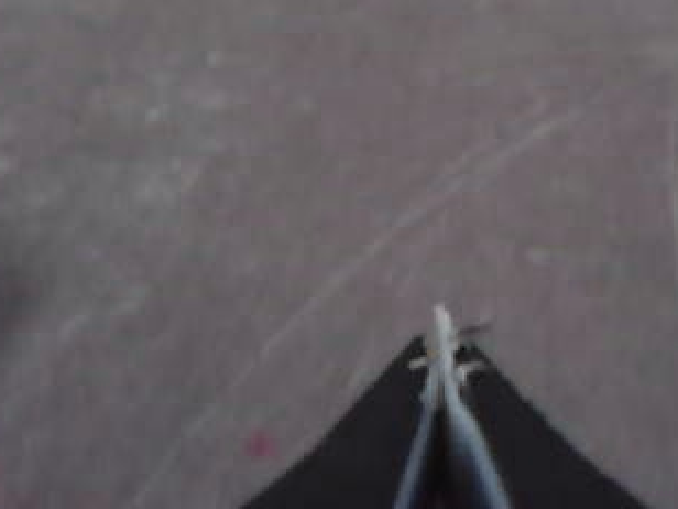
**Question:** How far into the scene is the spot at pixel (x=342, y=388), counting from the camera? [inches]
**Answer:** 13.9

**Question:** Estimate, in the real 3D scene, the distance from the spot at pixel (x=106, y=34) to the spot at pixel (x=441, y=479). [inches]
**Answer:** 22.6

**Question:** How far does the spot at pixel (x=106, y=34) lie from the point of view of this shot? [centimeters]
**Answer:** 63.9

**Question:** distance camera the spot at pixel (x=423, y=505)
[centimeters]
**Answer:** 9.6

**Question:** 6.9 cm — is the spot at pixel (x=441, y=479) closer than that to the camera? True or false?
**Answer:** False

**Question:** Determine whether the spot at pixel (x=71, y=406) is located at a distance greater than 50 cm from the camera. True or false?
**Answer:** False

